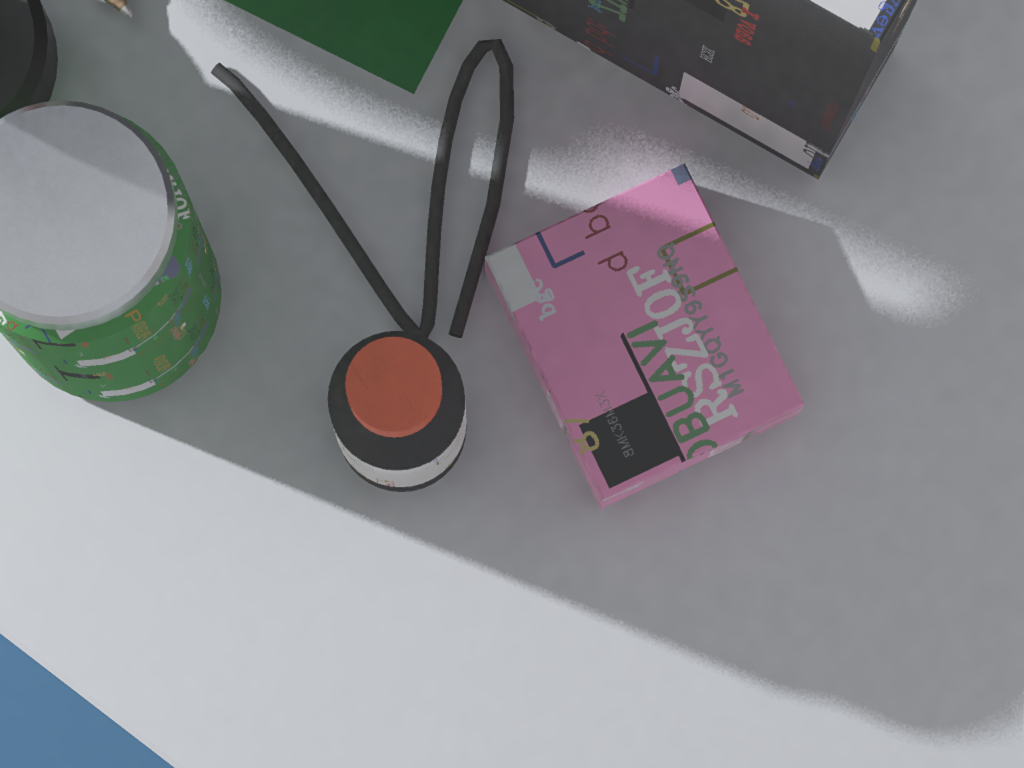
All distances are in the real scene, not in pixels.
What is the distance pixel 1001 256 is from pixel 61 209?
1.112ft

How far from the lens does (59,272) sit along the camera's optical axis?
40.06 inches

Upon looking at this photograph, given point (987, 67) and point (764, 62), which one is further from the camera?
point (987, 67)

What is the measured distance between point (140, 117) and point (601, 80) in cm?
16.0

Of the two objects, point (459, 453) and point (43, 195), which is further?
point (459, 453)

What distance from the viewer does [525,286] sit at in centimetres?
114.0

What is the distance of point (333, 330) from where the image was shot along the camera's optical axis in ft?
3.83

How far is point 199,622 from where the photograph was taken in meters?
1.15

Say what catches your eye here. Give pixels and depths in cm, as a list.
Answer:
- bottle (398, 410): 106.1 cm

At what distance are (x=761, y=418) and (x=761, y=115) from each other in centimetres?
10.1

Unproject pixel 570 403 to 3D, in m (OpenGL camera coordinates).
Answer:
(0.019, -0.007, -1.134)

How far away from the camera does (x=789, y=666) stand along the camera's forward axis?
3.772 feet

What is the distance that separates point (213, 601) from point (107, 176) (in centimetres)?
18.9

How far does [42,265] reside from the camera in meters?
1.02

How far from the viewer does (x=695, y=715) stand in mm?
1147

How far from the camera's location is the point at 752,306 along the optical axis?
1.14 metres

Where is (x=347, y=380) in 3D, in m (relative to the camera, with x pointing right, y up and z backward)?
(-0.051, 0.001, -1.062)
